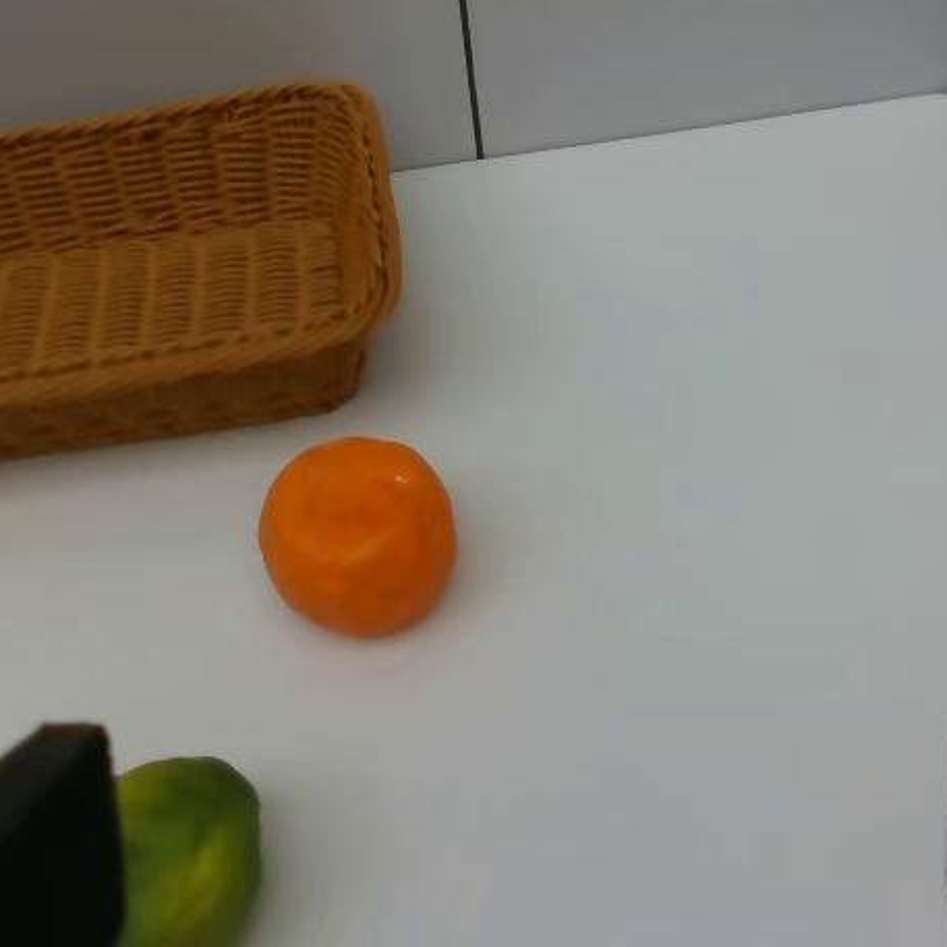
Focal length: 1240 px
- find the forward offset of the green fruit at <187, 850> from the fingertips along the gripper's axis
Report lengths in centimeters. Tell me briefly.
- Estimated 19.3 centimetres.
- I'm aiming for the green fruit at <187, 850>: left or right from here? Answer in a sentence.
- Pretty sure it's left.
